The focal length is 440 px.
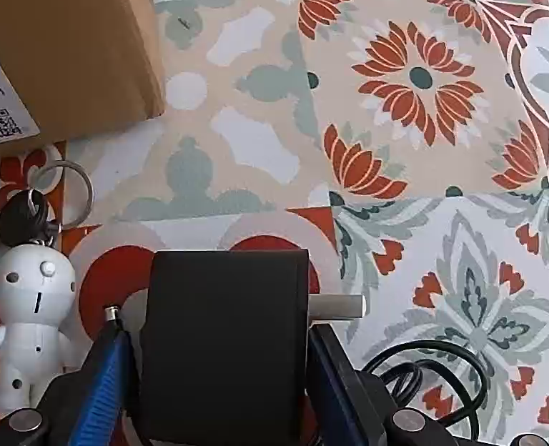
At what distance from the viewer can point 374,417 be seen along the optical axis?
0.077 metres

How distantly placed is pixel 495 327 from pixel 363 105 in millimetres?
93

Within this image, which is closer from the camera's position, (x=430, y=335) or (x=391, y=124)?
(x=430, y=335)

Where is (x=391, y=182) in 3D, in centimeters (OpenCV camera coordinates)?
(4.1, -1.4, 14.9)

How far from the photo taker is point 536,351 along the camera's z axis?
0.441 feet

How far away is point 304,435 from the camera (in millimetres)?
114

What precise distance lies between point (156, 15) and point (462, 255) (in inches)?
5.96

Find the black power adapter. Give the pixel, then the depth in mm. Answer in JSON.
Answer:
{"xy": [225, 348], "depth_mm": 102}

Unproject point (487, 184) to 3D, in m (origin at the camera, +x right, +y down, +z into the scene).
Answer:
(0.080, -0.014, 0.151)

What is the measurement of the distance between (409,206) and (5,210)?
14.3 centimetres

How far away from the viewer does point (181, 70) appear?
0.525ft

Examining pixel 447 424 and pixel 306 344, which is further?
pixel 447 424

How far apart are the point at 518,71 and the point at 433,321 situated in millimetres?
120

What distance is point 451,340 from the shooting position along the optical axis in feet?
0.442

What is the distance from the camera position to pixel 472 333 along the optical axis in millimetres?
136

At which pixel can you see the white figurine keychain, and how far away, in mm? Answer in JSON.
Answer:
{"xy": [32, 319], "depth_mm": 110}

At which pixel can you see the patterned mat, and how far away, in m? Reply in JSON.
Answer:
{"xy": [457, 105], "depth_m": 0.161}

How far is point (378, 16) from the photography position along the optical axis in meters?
0.172

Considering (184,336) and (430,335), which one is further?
(430,335)

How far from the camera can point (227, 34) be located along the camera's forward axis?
166 mm
